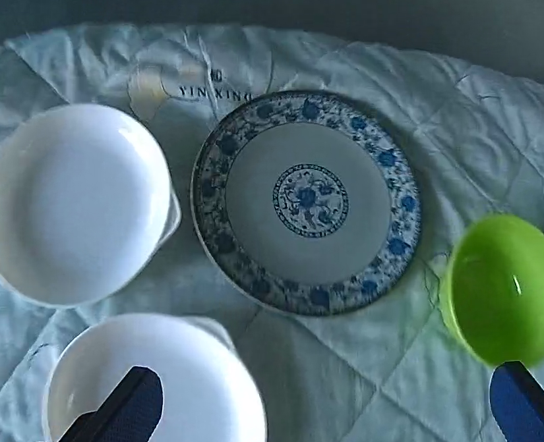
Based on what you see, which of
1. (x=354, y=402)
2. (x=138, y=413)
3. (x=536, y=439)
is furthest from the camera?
(x=354, y=402)

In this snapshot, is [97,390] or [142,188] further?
[142,188]

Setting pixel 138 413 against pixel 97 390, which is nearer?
pixel 138 413

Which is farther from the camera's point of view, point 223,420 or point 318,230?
point 318,230

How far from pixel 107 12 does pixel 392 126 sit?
334mm

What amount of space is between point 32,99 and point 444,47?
485 mm

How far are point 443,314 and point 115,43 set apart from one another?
0.41 meters

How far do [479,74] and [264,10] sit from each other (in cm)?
28.4

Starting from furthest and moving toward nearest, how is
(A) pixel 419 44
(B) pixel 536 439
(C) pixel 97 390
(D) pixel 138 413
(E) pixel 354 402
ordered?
(A) pixel 419 44, (E) pixel 354 402, (C) pixel 97 390, (D) pixel 138 413, (B) pixel 536 439

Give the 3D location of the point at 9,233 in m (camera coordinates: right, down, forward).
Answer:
(-0.218, 0.006, 0.284)

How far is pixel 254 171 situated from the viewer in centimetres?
33.8

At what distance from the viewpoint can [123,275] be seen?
296 millimetres

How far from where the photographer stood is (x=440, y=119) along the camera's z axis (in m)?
0.40

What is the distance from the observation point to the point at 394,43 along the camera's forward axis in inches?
18.22

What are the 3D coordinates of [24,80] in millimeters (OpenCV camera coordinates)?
(-246, -140, 329)

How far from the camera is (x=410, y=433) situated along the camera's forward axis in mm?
311

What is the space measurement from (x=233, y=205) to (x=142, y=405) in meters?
0.24

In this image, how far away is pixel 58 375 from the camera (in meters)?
0.27

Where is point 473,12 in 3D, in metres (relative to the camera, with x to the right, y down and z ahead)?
(0.232, -0.258, 0.400)

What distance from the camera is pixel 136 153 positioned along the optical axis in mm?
316

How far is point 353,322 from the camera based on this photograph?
0.33 metres

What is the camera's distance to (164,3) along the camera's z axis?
1.273 feet

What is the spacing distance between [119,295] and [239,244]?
0.340ft
